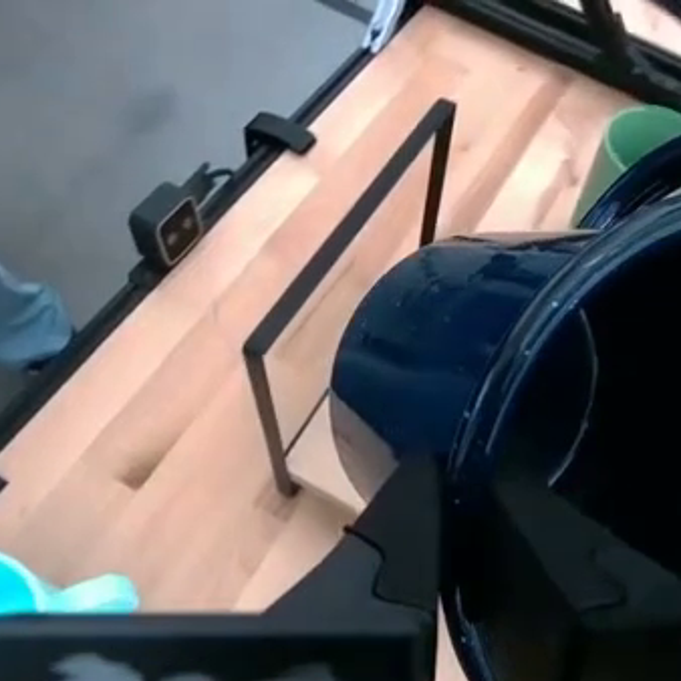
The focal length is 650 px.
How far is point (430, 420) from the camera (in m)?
0.111
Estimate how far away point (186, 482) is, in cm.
42.8
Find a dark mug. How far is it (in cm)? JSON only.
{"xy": [653, 363], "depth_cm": 16.0}
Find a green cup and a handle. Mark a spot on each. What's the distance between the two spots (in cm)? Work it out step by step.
Green cup: pixel (643, 127), depth ≈ 49.1 cm
Handle: pixel (101, 595), depth ≈ 31.8 cm
Offset in the image plane ≈ 44.4 cm
Depth offset = 49.1 − 31.8 = 17.3 cm
Total distance = √(offset in the image plane² + depth offset²) = √(44.4² + 17.3²) = 47.7 cm
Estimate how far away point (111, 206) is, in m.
1.572
